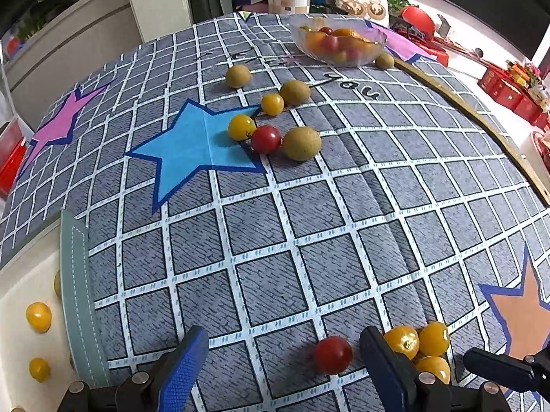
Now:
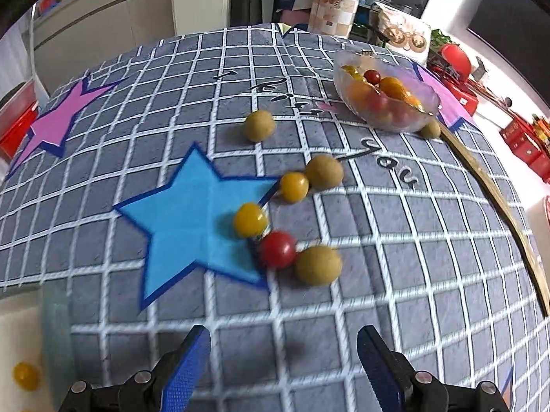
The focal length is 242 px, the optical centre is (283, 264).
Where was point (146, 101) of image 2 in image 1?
[140, 86]
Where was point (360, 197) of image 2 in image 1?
[329, 107]
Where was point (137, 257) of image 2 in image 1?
[148, 178]
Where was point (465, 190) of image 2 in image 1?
[428, 100]
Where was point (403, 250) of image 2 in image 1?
[377, 136]
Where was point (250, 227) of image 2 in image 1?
[242, 129]
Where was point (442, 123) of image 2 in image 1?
[397, 58]
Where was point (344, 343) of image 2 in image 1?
[341, 201]
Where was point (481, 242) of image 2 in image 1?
[453, 134]
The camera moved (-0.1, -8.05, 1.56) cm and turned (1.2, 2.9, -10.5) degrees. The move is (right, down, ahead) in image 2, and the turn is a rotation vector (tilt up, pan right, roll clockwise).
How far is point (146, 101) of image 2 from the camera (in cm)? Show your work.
Match in image 1: (140, 86)
Lens distortion: too large to triangulate
Depth by eye ≈ 19.6 cm
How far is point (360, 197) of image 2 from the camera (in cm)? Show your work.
Match in image 1: (329, 107)
Lens distortion: too large to triangulate
Depth by eye ≈ 17.6 cm
